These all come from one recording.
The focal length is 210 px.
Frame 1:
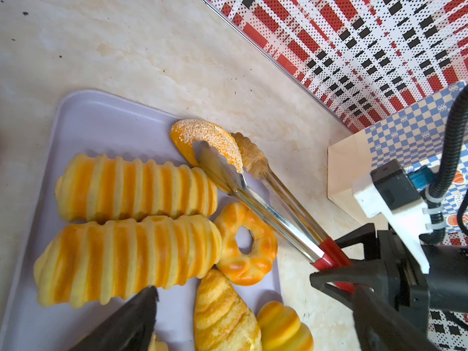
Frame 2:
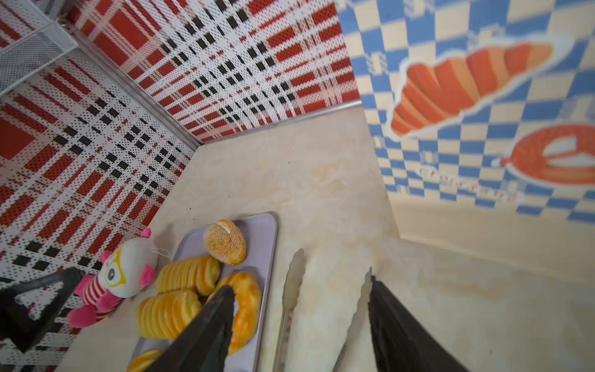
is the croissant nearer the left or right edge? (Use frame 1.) left
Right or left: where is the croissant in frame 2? right
